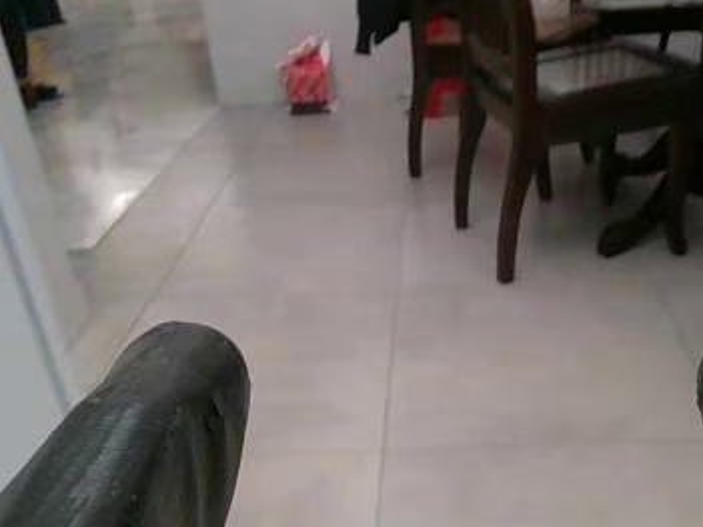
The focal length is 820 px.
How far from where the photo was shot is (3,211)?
43.9 cm

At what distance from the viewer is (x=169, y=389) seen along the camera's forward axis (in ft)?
0.272

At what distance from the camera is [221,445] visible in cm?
8.9

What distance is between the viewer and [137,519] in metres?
0.065

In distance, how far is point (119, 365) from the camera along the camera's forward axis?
0.095 metres

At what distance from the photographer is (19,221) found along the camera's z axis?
0.454 m

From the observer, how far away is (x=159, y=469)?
0.231 feet

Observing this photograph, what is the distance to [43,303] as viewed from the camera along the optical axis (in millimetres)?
474

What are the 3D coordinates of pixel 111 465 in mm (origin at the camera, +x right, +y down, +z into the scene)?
(-20, 17, 69)

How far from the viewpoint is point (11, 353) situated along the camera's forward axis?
440 mm

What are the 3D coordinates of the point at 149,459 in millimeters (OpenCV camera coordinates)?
(-17, 17, 71)
